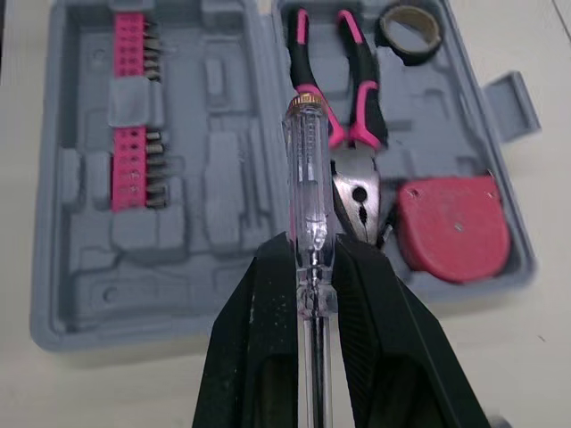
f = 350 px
[request] Find the depth of pixel [512, 113].
[reply] Approximately 0.20 m
[request] Work out how far pixel [98, 236] is from the camera's viewpoint.
[reply] Approximately 0.17 m
[request] what depth is pixel [78, 414] at
[reply] Approximately 0.16 m
[request] For this photo, is pixel [139, 414] or pixel [98, 103] closer to the camera?
[reply] Pixel [139, 414]
